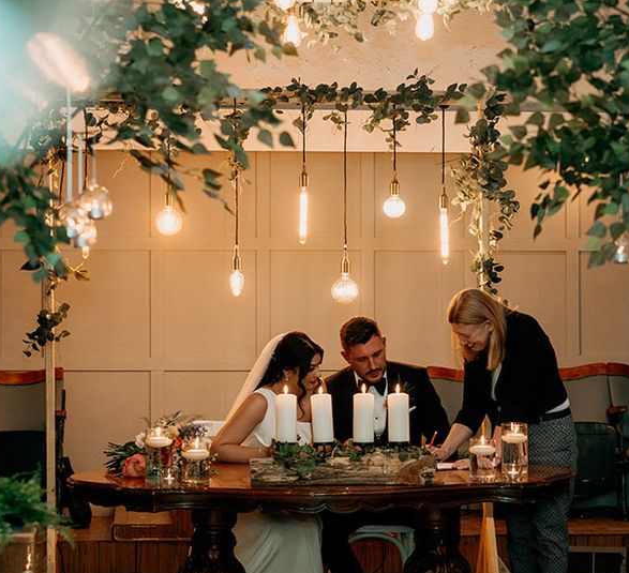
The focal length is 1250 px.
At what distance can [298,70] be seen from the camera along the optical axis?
650 cm

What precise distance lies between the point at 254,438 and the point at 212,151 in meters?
3.38

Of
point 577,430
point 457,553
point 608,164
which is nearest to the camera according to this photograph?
point 608,164

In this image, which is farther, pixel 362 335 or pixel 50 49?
pixel 362 335

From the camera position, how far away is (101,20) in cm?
287

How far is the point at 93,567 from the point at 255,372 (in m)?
1.92

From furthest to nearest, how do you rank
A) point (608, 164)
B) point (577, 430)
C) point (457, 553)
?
point (577, 430) > point (457, 553) > point (608, 164)

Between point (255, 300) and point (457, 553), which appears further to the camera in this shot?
point (255, 300)

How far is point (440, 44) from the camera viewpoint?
650 centimetres

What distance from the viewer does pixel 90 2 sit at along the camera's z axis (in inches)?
115

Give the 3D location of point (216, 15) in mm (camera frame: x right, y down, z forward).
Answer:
(-217, -603, 2794)

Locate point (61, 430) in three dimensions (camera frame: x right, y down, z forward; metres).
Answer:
(-1.51, 0.85, 7.49)

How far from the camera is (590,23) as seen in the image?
9.00ft

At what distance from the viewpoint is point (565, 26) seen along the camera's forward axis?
9.21 feet

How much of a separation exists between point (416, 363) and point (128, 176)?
241 cm

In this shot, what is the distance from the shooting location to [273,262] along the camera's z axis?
885 cm

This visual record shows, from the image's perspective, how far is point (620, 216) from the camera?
2872mm

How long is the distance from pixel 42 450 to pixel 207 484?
3.02m

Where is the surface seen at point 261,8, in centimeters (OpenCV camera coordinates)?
(-26, -137, 617)

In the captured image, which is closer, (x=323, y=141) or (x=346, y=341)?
(x=346, y=341)

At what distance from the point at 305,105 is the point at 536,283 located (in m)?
3.53

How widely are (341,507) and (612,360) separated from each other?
476 centimetres

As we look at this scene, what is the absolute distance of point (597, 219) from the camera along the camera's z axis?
2.83 meters
